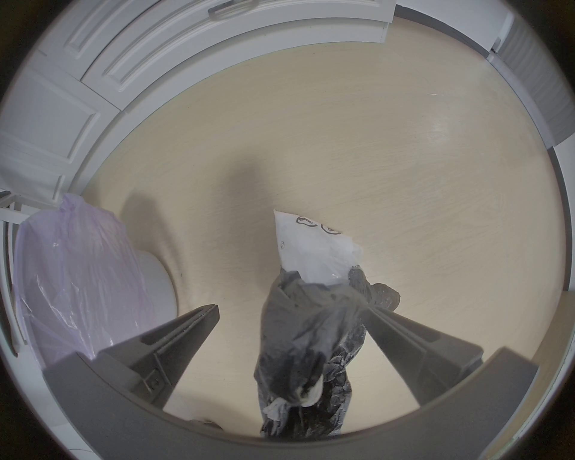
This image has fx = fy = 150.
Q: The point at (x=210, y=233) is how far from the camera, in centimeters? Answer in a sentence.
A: Measured from the camera, the point at (x=210, y=233) is 22.7 centimeters away.
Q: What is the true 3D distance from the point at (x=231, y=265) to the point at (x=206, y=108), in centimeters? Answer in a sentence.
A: The distance from the point at (x=231, y=265) to the point at (x=206, y=108) is 34.1 centimeters.
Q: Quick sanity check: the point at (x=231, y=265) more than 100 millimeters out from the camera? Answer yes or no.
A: yes
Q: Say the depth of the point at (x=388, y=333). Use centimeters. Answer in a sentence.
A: Measured from the camera, the point at (x=388, y=333) is 6.2 centimeters away.
